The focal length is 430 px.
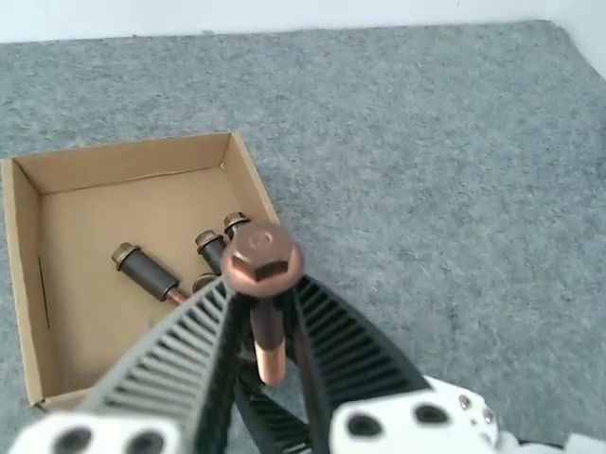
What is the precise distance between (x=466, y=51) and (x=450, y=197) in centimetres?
23.3

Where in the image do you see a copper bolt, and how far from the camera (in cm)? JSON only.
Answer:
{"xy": [265, 261], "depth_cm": 9.5}

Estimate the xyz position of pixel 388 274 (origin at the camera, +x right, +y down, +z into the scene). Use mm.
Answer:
(66, 36, 323)

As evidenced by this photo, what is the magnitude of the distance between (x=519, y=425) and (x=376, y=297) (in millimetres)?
127

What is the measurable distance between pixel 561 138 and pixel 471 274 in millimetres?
233

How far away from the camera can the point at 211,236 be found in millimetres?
281

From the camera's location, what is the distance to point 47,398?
193 mm

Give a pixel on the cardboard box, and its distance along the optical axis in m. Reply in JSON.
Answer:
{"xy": [85, 218], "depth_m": 0.284}

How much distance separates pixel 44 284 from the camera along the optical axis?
0.840 feet

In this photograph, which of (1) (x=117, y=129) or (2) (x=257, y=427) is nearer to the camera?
(2) (x=257, y=427)

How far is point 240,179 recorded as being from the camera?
307 mm

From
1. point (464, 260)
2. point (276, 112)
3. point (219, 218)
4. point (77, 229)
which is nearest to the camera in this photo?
point (77, 229)

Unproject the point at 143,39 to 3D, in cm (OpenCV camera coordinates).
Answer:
(-14.4, -17.2, 39.0)

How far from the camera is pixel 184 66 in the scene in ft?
1.266

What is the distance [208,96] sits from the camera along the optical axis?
0.375 meters

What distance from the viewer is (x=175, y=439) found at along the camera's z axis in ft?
0.234

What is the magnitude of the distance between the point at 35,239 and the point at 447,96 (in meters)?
0.401

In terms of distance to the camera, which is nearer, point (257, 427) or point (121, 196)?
point (257, 427)

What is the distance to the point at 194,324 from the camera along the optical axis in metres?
0.099
